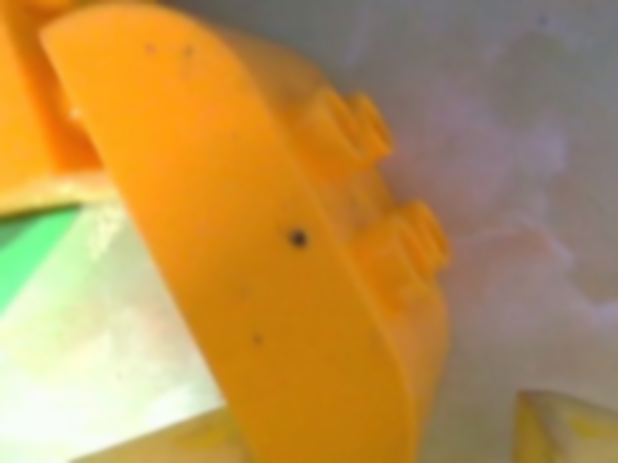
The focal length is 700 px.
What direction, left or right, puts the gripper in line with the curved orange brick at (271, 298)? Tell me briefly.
From what I can see, left.
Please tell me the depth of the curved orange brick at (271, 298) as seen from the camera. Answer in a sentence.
The depth is 7.1 centimetres.
